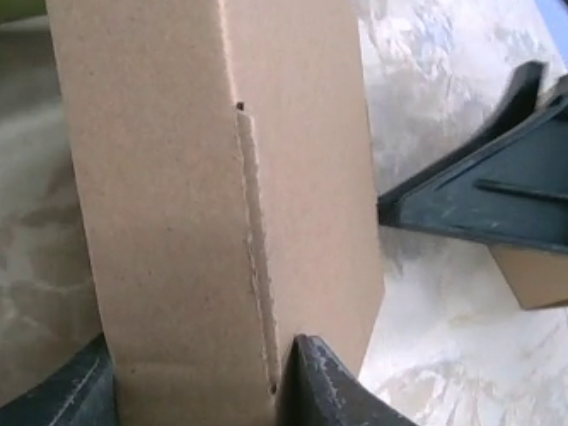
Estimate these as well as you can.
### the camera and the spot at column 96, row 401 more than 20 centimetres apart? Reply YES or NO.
NO

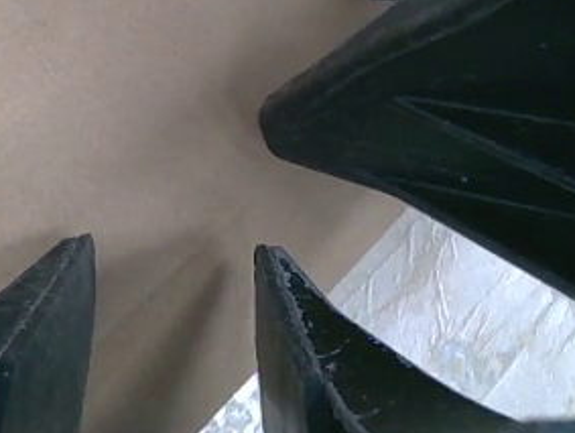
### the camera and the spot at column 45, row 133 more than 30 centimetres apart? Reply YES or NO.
NO

